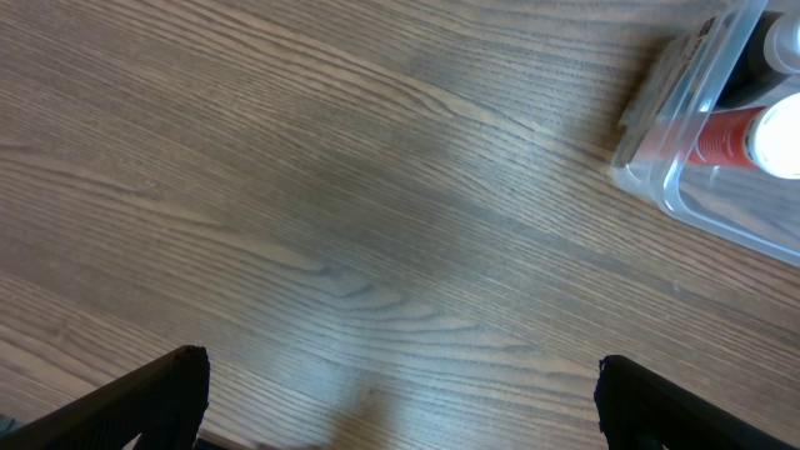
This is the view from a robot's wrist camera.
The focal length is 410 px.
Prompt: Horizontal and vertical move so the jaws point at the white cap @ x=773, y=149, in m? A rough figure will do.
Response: right by 0.15; up by 0.03

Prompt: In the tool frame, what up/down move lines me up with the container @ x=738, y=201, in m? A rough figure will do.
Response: down by 0.04

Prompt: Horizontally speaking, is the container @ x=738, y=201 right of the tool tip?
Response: yes

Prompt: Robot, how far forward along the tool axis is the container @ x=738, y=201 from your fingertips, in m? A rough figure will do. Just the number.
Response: 0.21

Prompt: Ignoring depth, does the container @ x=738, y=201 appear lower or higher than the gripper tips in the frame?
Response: higher

